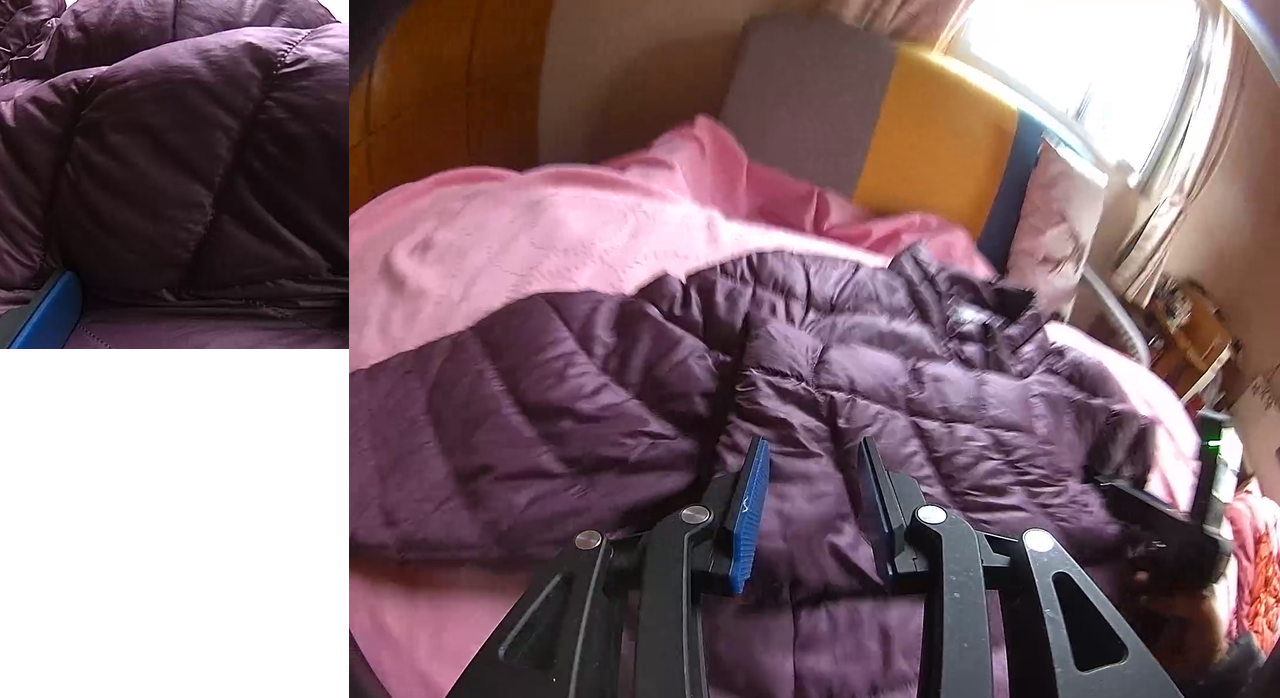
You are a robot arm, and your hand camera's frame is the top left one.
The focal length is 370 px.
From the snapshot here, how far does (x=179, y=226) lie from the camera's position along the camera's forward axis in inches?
3.57

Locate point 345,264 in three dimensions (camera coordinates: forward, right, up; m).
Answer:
(0.081, 0.041, -0.022)

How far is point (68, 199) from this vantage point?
102 mm

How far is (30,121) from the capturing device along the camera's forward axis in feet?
0.354

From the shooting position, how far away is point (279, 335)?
87mm

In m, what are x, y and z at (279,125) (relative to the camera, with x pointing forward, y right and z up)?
(0.083, 0.024, 0.011)

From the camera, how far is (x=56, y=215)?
10.5cm

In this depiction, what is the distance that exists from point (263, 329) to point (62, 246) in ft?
0.203

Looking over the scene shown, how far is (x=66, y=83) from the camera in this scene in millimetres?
108

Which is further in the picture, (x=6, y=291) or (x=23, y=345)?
(x=6, y=291)

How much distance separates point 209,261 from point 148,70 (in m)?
0.052

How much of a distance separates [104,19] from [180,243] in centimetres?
10.2

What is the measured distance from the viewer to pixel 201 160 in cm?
8.9

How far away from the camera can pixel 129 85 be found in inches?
3.77

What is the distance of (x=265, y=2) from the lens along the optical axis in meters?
0.131

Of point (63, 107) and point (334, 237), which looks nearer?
point (334, 237)

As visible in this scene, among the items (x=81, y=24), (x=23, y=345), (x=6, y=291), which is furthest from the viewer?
(x=81, y=24)

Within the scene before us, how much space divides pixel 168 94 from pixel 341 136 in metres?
0.043

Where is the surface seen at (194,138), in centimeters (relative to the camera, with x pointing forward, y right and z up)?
(9.0, 0.5, 0.9)

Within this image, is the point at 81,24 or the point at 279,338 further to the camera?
the point at 81,24

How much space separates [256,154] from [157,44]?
0.231 feet

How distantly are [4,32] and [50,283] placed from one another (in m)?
0.138

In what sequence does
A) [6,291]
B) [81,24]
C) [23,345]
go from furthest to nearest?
[81,24] → [6,291] → [23,345]
